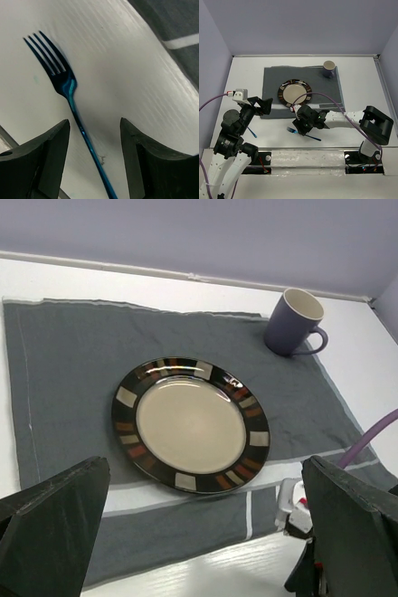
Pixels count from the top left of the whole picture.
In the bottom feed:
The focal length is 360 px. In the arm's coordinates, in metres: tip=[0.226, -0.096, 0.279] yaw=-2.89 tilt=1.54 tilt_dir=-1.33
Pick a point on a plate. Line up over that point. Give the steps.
Plate: pixel (191, 425)
Spot straight below the gripper: (123, 592)
Offset right in the image: about 0.059 m
Offset up in the image: about 0.217 m
Image right, in the arm's axes = (cos(yaw), sin(yaw)) = (cos(-2.89), sin(-2.89)) = (-0.969, -0.249)
Image up, in the arm's axes = (-sin(yaw), cos(yaw)) = (0.249, -0.969)
Move = offset right * image right + offset up * image up = 0.059 * (-0.969, -0.249) + 0.217 * (0.249, -0.969) = (-0.003, -0.225) m
Goal = tip + move = (0.226, -0.096) + (-0.003, -0.225) = (0.223, -0.321) m
Distance to move = sqrt((-0.003)^2 + (-0.225)^2) = 0.225 m
Lined up already (within 0.02 m)? 0.225 >= 0.02, so no
